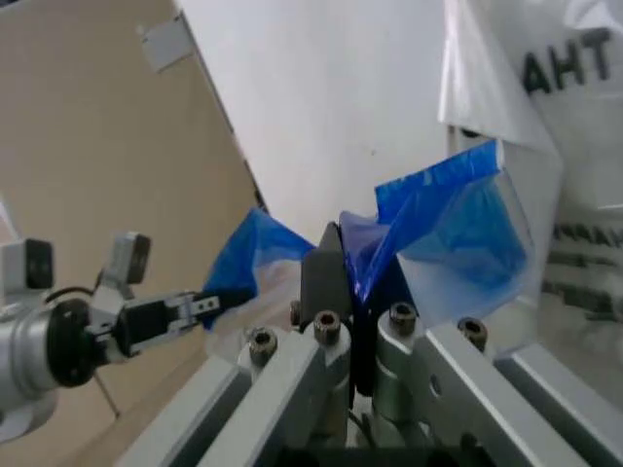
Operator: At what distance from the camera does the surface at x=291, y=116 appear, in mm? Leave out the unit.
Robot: 659
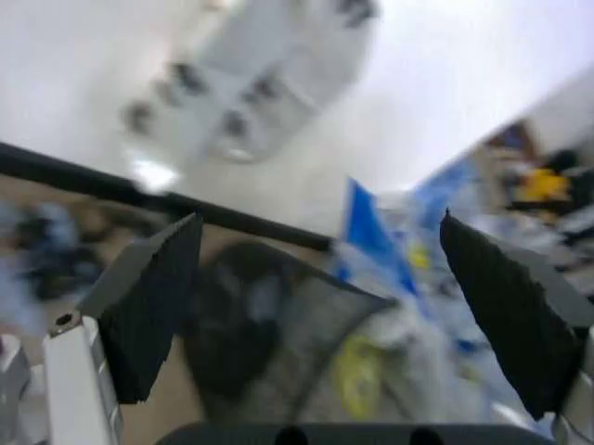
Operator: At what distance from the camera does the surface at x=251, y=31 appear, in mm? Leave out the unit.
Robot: 292
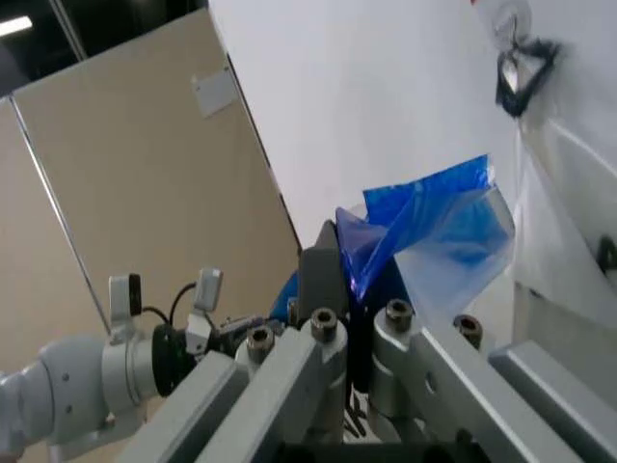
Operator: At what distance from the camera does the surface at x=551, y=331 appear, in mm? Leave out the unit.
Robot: 355
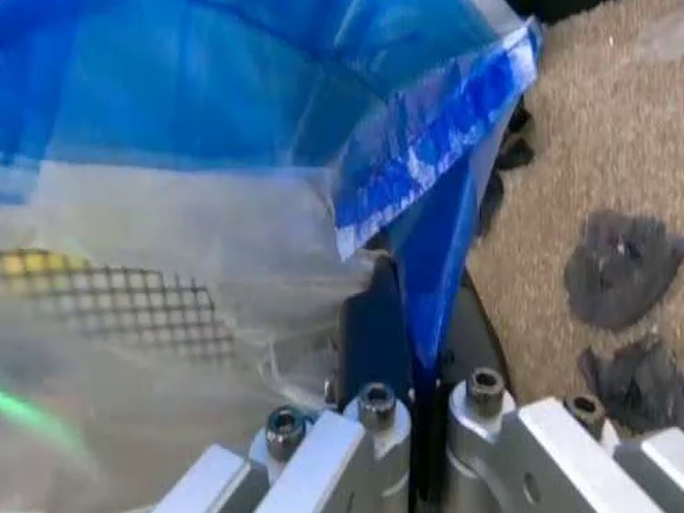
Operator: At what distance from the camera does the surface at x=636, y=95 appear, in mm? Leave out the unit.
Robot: 316
